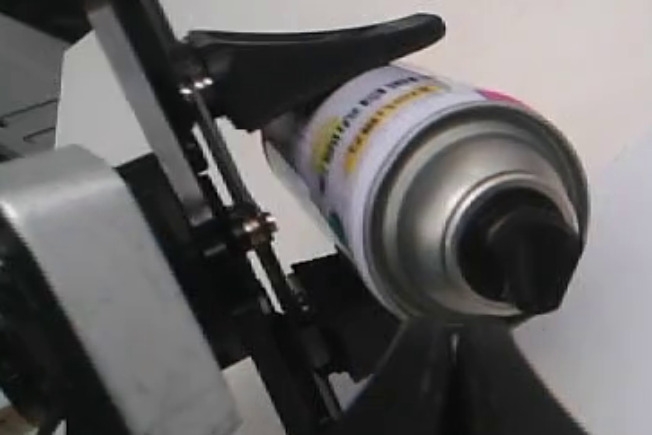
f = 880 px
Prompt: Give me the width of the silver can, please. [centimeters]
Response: 5.9 cm

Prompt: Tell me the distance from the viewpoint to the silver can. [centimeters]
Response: 20.6 cm

